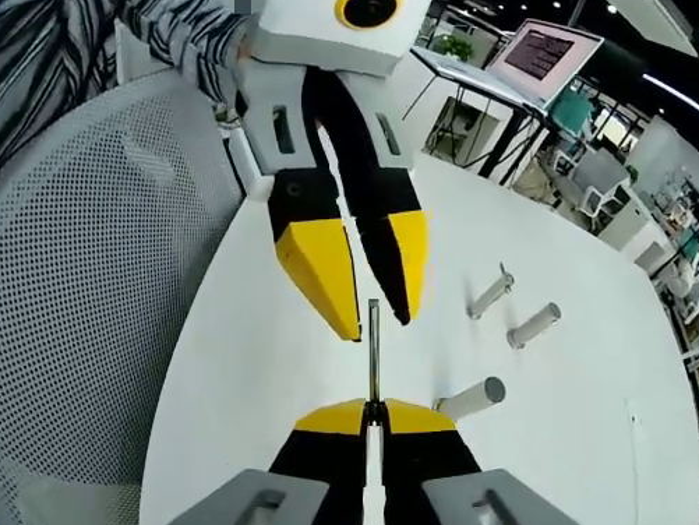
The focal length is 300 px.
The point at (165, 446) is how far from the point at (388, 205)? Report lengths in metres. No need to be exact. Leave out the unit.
0.20
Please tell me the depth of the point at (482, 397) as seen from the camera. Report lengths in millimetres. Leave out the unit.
166
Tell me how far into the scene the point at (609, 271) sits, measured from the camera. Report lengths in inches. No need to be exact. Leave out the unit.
19
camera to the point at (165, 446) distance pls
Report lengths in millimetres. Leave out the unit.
139
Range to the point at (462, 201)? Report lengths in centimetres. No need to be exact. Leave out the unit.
43
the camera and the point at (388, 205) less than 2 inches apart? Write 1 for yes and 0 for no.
0
